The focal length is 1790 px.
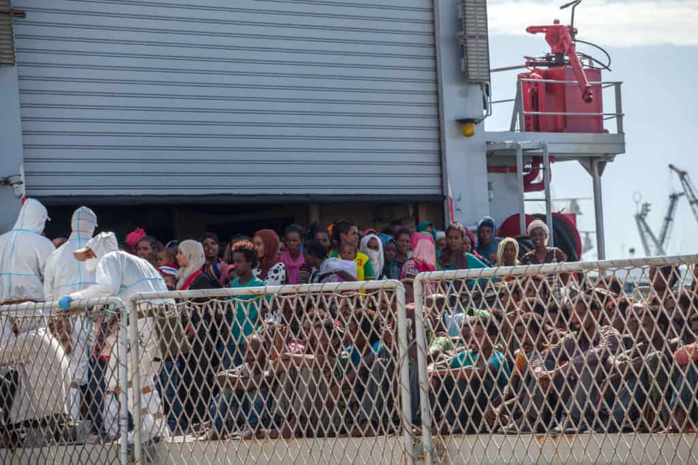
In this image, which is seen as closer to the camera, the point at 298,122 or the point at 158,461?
the point at 158,461

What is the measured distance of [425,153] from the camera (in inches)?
865

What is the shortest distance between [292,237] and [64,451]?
5.94m

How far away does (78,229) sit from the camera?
1297 cm

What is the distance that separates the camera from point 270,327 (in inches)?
370

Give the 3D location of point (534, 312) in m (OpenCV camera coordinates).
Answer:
(0.91, 0.39, 8.80)

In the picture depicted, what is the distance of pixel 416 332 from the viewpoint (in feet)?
28.7

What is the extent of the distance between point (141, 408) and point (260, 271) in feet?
18.7

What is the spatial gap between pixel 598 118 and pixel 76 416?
14.9 m

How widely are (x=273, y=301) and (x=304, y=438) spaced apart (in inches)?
70.0

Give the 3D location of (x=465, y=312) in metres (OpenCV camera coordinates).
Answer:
(0.56, 0.38, 8.50)

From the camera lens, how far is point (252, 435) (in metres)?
9.32

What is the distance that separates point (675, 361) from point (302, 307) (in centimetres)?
196

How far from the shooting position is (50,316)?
33.5ft

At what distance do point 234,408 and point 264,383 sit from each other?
274 millimetres

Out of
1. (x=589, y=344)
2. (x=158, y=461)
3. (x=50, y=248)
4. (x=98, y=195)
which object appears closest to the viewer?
(x=589, y=344)

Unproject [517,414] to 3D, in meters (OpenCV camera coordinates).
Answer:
(0.85, 0.92, 9.06)

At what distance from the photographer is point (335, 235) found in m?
15.9

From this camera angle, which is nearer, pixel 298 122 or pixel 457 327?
pixel 457 327

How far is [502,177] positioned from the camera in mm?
23812

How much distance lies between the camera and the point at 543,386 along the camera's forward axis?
8579 mm

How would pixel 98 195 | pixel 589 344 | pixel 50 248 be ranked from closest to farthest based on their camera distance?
pixel 589 344, pixel 50 248, pixel 98 195

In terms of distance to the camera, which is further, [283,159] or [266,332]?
[283,159]
